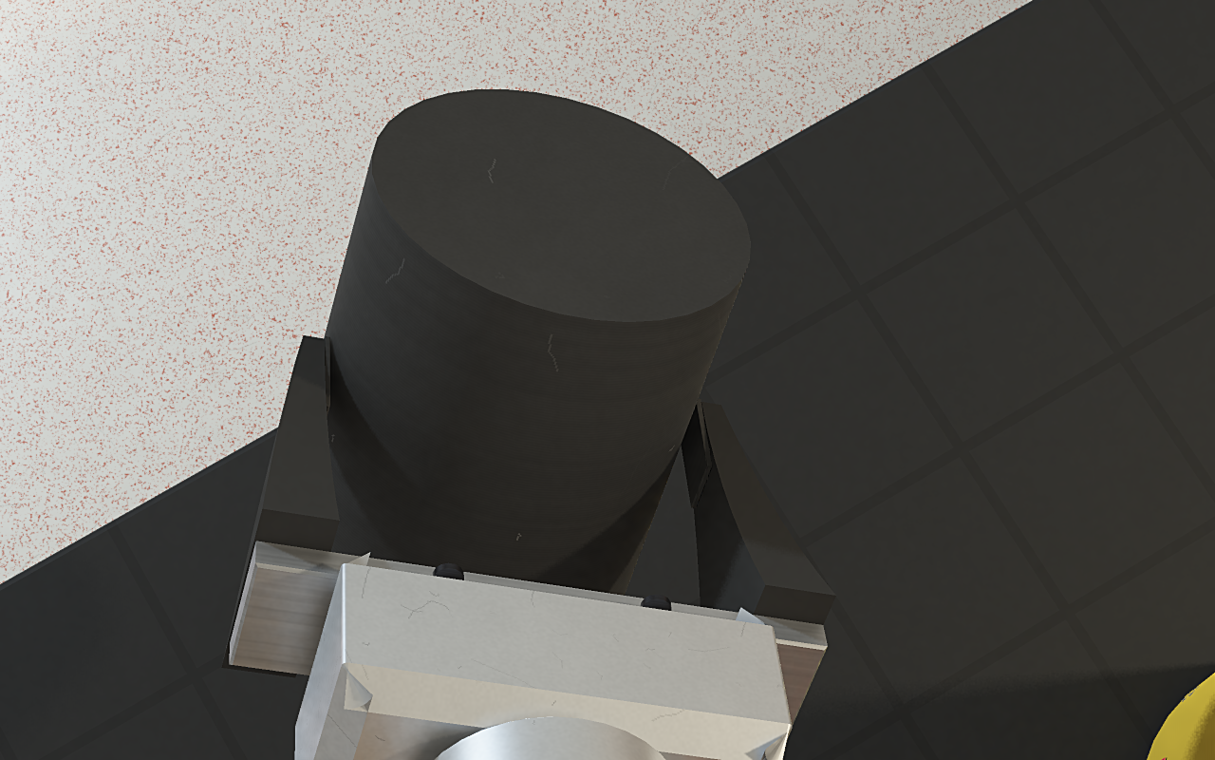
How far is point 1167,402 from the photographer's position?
614 millimetres

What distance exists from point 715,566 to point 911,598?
156mm

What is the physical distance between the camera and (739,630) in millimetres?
414

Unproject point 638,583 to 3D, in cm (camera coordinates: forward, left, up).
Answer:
(60.4, -0.7, -4.7)

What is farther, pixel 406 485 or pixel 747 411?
pixel 747 411

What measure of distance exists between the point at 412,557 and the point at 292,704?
143mm

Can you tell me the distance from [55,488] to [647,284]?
37.27 inches

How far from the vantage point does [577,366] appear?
17.24 inches

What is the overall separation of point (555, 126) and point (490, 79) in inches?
36.81

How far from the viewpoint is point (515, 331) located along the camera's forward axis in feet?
1.423

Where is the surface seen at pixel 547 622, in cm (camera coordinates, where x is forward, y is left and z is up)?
(40.3, 0.9, -3.7)

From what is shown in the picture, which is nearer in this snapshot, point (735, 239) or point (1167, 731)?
point (735, 239)

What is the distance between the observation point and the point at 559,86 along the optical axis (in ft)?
4.597

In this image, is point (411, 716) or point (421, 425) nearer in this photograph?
point (411, 716)

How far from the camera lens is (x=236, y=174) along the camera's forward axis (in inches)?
54.70

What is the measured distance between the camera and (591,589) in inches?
18.85

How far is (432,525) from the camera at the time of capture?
460mm
